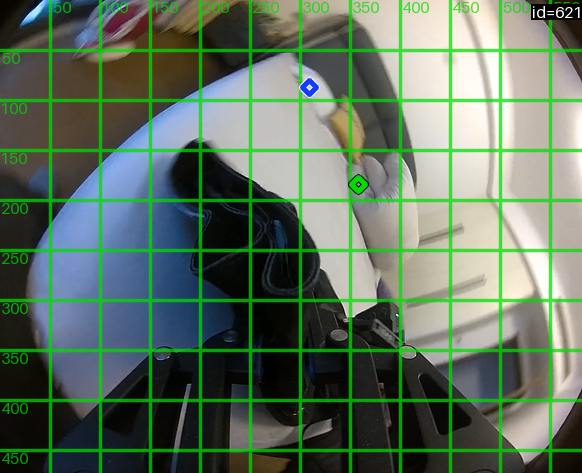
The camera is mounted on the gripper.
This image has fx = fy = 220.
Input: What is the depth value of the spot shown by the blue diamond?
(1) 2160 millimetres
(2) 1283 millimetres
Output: (2) 1283 millimetres
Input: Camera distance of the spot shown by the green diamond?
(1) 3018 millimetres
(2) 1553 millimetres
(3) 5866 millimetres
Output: (2) 1553 millimetres
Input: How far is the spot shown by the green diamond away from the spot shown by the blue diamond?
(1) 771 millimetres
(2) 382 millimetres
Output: (1) 771 millimetres
